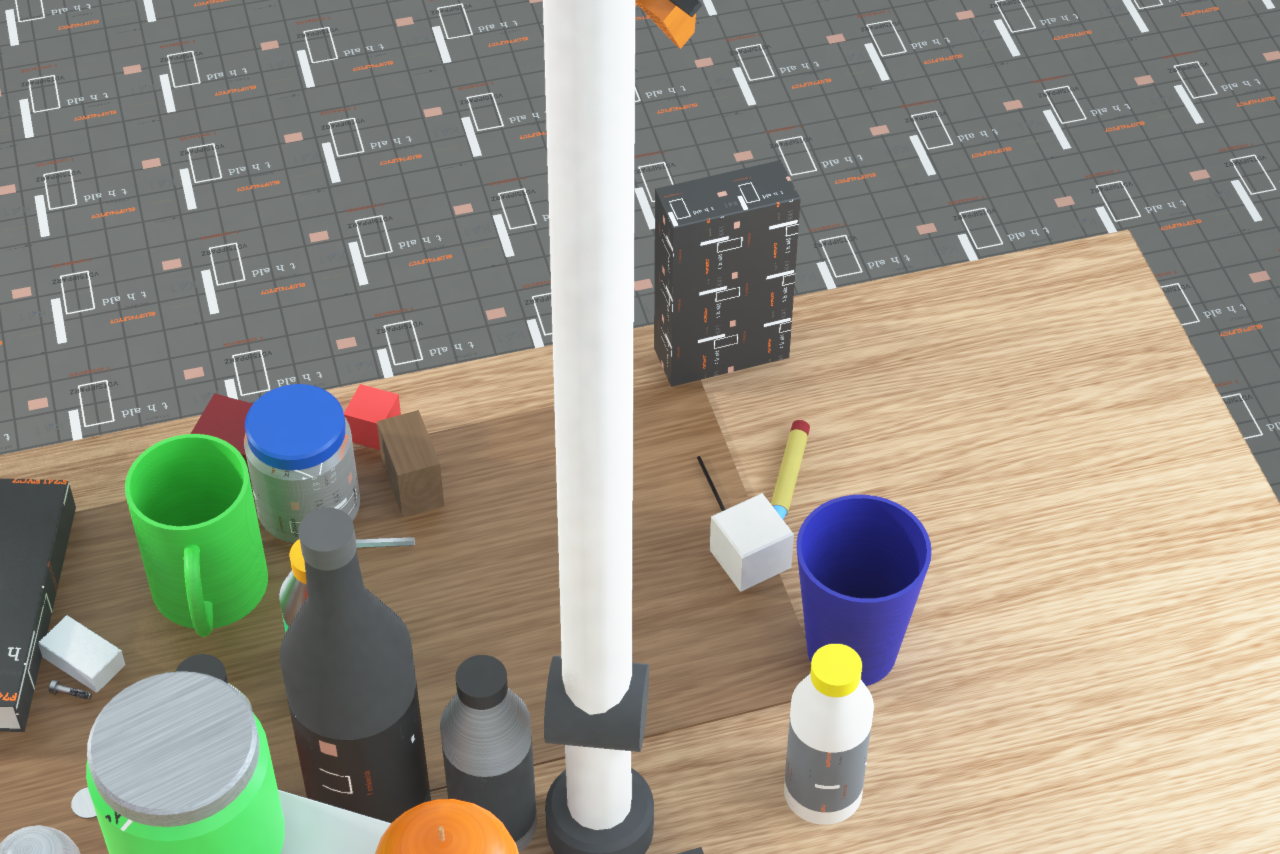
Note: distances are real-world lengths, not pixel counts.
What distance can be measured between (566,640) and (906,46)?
1.97 meters

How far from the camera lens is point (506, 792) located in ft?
4.88

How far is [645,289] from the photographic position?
294.2 cm

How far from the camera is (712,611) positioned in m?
1.67

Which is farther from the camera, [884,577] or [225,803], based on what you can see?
[884,577]

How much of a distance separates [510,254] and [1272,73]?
1027 mm

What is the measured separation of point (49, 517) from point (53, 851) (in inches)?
10.90

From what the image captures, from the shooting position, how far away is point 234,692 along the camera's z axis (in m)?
1.20

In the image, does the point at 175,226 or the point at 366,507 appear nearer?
the point at 366,507

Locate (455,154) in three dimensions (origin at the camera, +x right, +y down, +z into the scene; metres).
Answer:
(-0.231, -0.342, 3.090)

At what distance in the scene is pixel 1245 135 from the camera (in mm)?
3112

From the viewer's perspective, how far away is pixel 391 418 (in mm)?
1712

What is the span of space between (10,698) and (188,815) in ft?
1.51

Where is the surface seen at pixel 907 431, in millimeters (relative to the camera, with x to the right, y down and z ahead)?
(192, 3, 1770)

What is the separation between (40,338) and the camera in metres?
2.89

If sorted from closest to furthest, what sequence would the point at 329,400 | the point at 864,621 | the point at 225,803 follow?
the point at 225,803 → the point at 864,621 → the point at 329,400

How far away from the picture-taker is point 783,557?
1672 millimetres

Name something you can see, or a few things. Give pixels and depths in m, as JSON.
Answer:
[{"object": "jar", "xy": [183, 770], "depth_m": 1.174}, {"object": "block", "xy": [410, 463], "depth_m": 1.687}]
